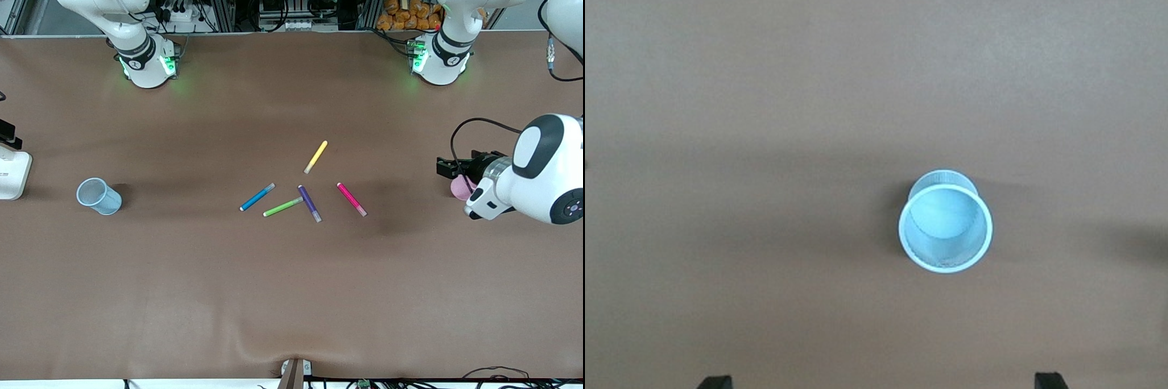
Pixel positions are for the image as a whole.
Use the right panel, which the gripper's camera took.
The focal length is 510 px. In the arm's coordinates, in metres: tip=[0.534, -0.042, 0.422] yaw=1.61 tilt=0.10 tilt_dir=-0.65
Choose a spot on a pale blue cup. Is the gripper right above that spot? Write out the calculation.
Pale blue cup: pixel (945, 222)
Spot straight below the gripper: (924, 192)
Gap right in the picture ≈ 0.021 m
Gap up in the picture ≈ -0.051 m
Picture right, in the arm's axes = (cos(yaw), sin(yaw)) = (cos(1.61), sin(1.61)) = (-0.039, 0.999)
Picture up, in the arm's axes = (-sin(yaw), cos(yaw)) = (-0.999, -0.039)
Move = gap right × picture right + gap up × picture up = 0.021 × (-0.039, 0.999) + (-0.051) × (-0.999, -0.039) = (0.050, 0.023) m
New position = tip + move = (0.534, -0.042) + (0.050, 0.023) = (0.584, -0.019) m
Length of the move = √(0.050² + 0.023²) = 0.055 m
Lined up (within 0.02 m)? 0.055 ≥ 0.02, so no
